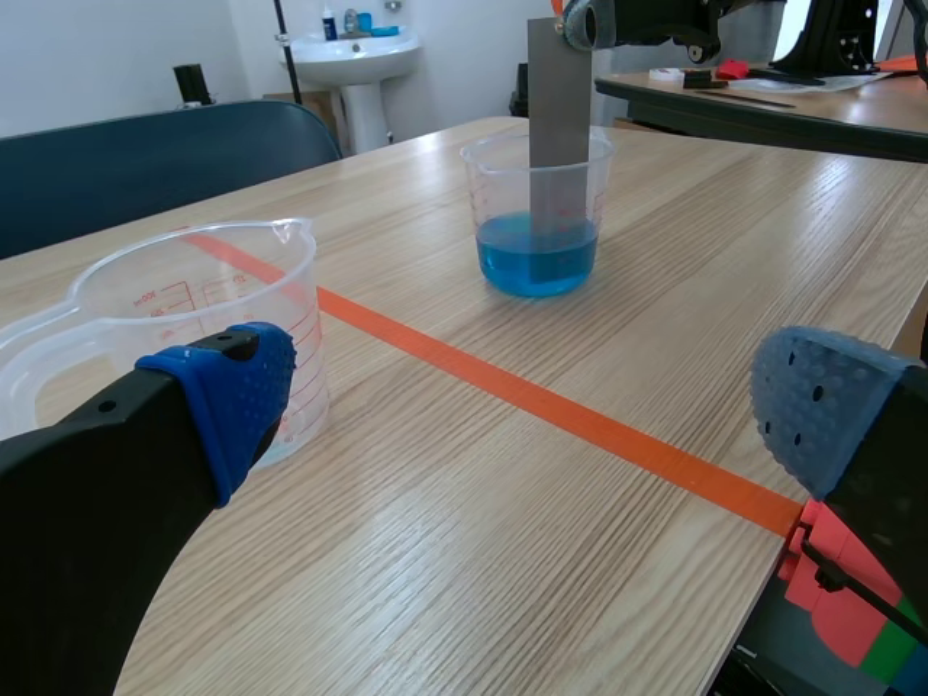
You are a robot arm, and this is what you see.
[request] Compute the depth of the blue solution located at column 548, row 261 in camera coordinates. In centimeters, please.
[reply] 34.9
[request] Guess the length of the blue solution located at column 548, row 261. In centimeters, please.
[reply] 7.5
